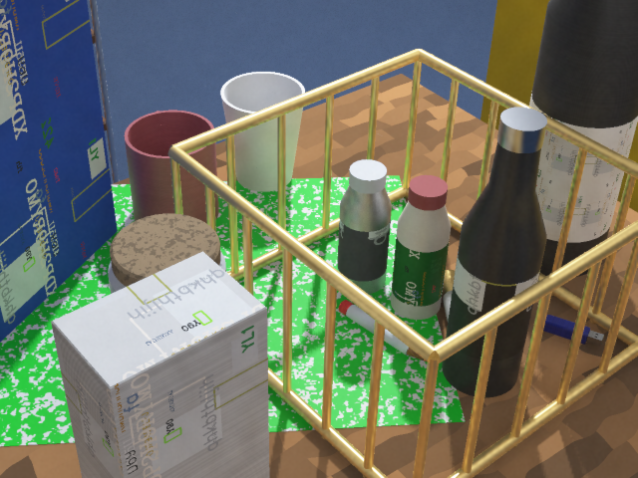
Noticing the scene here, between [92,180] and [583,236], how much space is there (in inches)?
16.71

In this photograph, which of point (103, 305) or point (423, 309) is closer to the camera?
point (103, 305)

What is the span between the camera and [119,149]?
2295mm

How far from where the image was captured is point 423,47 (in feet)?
8.977

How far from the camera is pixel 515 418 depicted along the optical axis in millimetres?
700

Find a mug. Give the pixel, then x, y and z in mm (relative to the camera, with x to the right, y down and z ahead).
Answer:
(157, 169), at (-141, -60, 856)

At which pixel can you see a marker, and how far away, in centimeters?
[369,325], 80.4 centimeters

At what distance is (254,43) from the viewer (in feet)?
8.964

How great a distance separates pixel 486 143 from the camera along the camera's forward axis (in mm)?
839

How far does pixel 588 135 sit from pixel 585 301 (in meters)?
0.167

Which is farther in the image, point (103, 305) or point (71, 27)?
point (71, 27)

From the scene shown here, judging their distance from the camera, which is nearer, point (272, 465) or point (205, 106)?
point (272, 465)

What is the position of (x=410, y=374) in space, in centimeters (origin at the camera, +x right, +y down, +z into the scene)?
(7.2, 10.7, 77.3)

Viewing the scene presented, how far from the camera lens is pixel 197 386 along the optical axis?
557mm

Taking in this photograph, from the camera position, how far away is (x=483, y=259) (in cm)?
67.7

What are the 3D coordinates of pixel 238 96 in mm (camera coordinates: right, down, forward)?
(-78, -139, 955)

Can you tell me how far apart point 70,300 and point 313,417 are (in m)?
0.248

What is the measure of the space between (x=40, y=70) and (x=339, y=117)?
41.1 centimetres

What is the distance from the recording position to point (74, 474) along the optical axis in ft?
2.266
